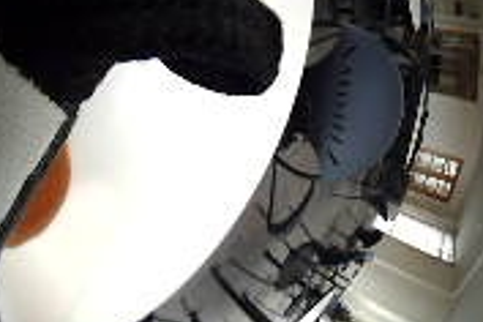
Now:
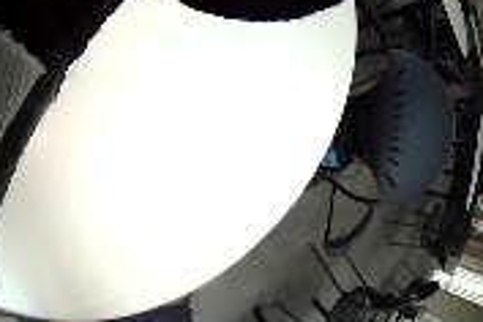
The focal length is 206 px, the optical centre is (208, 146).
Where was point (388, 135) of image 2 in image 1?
[333, 113]
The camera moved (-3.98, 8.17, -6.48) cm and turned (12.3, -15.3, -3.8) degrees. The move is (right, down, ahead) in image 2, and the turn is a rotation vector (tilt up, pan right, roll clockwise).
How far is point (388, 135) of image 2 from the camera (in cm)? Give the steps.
In image 1: (333, 113)
Lens distortion: too large to triangulate
Estimated depth: about 52.4 cm
